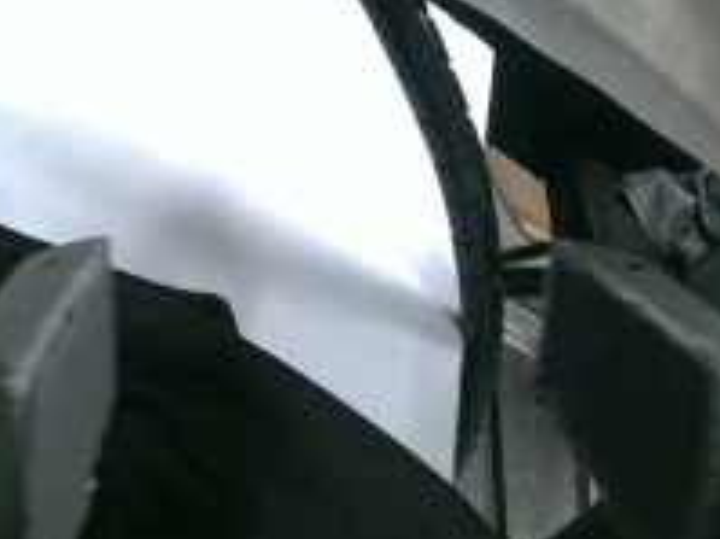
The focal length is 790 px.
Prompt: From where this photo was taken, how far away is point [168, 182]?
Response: Maybe 0.167 m.

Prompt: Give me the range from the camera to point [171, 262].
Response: It's about 0.155 m away.

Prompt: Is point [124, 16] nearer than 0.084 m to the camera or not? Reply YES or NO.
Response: NO.

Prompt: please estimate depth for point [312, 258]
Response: 0.183 m, roughly.

